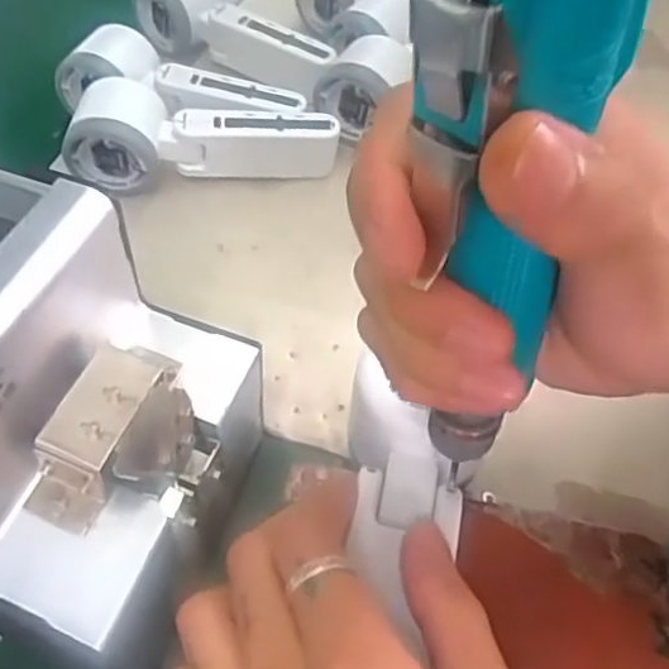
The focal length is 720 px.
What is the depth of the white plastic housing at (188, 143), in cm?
45.7
